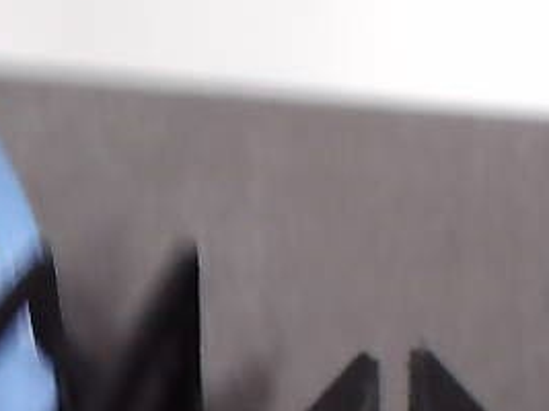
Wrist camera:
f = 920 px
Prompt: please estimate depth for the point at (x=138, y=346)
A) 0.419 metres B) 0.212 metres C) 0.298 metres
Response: C

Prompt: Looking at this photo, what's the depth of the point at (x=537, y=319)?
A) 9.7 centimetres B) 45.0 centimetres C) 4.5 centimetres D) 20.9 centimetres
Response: B

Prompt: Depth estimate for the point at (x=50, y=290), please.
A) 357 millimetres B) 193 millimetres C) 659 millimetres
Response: A

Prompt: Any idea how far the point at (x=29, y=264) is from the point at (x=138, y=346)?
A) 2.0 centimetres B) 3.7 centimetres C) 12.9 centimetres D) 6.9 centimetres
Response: D

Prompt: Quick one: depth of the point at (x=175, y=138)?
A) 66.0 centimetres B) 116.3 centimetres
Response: A

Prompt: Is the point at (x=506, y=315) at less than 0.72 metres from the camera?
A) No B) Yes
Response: B

